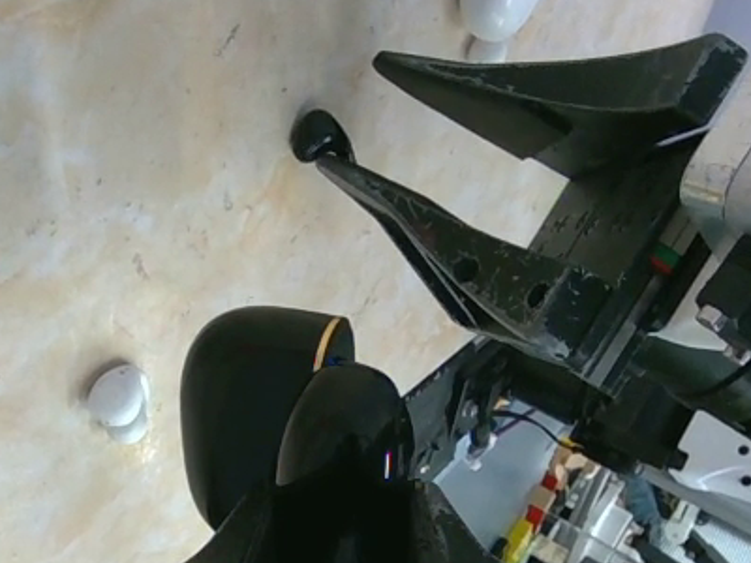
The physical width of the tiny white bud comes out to 1.9 cm.
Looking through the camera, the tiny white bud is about 24.9 cm away.
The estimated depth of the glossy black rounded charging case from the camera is 14.6 cm.
